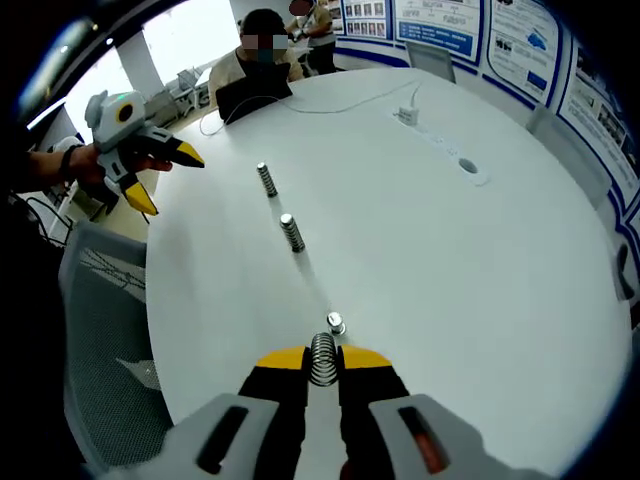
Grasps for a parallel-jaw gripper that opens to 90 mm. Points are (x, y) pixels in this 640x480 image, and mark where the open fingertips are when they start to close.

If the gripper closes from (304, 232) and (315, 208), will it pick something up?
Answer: No

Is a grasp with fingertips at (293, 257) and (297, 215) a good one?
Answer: Yes

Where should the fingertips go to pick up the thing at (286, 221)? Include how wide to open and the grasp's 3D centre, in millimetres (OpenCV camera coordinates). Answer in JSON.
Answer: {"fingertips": [[282, 250], [301, 220]], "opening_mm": 41, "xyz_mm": [-35, -14, 227]}

